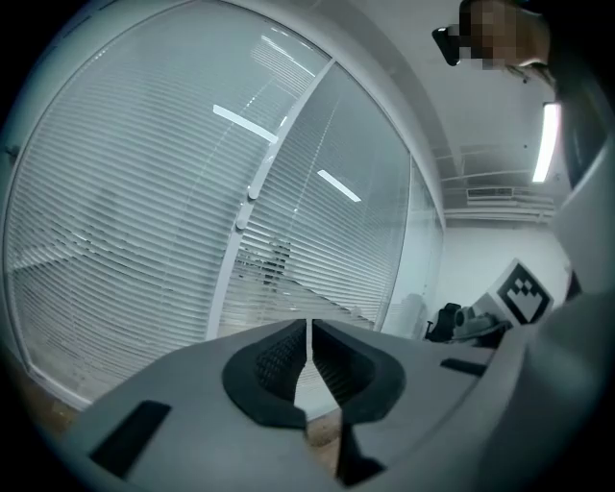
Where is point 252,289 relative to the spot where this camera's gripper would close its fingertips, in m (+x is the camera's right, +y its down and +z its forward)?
(-0.217, 0.107, 0.391)

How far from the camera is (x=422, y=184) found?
1.600 meters

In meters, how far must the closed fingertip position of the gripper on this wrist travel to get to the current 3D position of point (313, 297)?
0.576

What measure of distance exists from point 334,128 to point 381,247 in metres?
0.817

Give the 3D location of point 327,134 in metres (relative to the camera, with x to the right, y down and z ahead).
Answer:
(0.095, -0.591, 0.650)

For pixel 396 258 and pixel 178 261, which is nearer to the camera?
pixel 178 261

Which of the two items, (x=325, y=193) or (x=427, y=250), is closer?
(x=325, y=193)

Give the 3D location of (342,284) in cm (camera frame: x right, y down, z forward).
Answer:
(18.2, 21.2, 76.4)

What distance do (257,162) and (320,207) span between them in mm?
326

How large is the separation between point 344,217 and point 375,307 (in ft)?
2.392

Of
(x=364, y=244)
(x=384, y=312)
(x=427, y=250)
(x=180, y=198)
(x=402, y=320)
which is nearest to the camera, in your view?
(x=180, y=198)

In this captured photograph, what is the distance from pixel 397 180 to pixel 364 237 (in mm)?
739

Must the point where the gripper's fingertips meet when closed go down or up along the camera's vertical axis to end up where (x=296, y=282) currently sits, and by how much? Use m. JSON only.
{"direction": "down", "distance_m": 0.099}

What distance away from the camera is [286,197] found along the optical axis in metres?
0.556

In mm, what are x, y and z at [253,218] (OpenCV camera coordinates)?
(-198, -98, 491)

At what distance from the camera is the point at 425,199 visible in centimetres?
166.9

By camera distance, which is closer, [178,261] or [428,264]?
[178,261]

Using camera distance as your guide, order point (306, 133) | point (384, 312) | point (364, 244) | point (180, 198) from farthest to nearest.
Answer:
point (384, 312), point (364, 244), point (306, 133), point (180, 198)

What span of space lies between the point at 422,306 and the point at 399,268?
1.479 metres

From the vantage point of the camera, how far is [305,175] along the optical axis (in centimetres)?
59.6

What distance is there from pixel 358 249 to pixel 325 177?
444 mm

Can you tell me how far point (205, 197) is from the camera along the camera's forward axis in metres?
0.399

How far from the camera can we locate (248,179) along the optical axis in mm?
470

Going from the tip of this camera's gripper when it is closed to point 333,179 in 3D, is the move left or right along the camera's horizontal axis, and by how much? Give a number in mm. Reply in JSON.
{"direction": "right", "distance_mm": 117}

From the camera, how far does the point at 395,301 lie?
1.184 metres

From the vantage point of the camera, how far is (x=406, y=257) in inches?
49.82

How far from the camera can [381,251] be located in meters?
0.975
